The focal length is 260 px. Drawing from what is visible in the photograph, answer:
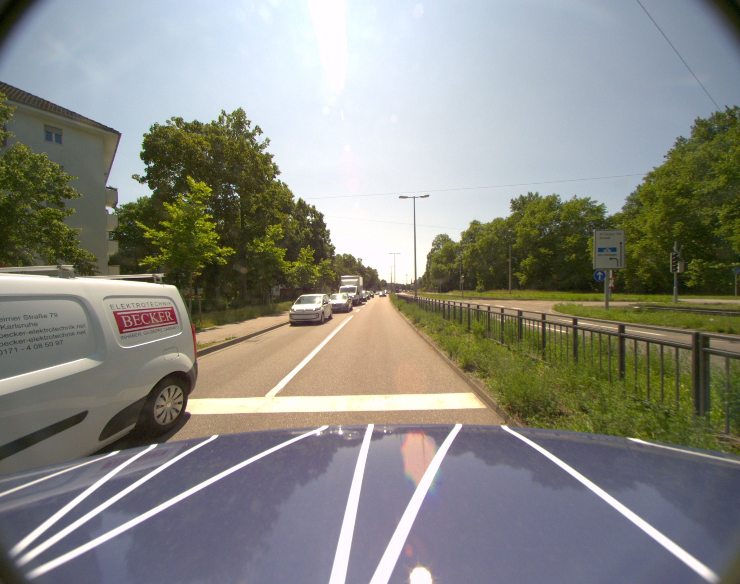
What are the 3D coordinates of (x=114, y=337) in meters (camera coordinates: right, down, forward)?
(-2.46, 0.41, 2.49)

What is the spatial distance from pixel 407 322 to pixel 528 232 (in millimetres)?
62298

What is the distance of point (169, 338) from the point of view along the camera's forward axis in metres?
3.14

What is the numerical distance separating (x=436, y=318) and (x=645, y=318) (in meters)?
9.20

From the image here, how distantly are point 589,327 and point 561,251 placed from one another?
55910 mm

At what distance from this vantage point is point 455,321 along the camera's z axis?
10229 millimetres

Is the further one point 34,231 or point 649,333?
point 34,231

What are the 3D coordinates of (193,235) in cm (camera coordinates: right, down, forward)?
(-748, -247, 1090)

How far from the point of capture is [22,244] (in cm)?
981

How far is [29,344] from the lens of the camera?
6.20 feet

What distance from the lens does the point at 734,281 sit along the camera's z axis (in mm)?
28649

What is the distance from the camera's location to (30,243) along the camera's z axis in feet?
35.4

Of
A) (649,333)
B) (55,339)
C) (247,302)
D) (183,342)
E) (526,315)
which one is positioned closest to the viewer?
(55,339)

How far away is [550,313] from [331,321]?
14.2 metres

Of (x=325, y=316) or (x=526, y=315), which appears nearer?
(x=325, y=316)

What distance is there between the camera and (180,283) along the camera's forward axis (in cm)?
5431

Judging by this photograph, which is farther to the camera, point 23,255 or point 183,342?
point 23,255

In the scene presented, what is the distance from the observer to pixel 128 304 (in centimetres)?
276

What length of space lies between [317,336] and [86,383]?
7.77m

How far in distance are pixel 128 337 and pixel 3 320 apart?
873mm

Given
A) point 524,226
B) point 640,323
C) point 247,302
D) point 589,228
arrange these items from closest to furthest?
point 640,323
point 247,302
point 589,228
point 524,226

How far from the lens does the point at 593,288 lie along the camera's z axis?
5663 centimetres

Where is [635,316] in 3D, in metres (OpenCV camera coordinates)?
(12.15, 1.00, 11.98)
